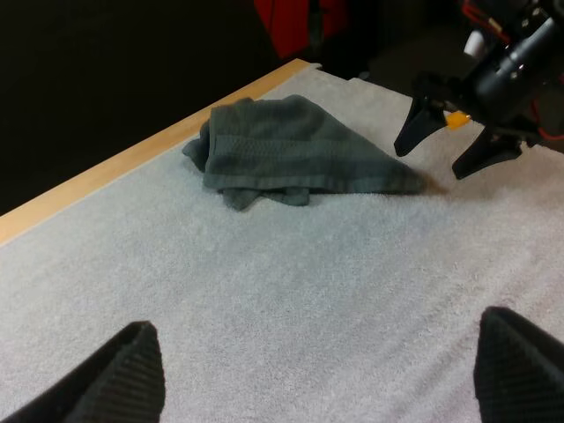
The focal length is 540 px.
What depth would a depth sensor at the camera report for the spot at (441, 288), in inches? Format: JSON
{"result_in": 21.3}
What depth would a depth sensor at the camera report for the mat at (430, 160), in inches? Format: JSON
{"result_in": 27.3}
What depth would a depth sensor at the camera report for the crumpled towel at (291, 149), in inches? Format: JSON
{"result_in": 27.2}
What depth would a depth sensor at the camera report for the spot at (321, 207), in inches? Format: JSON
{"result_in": 25.3}
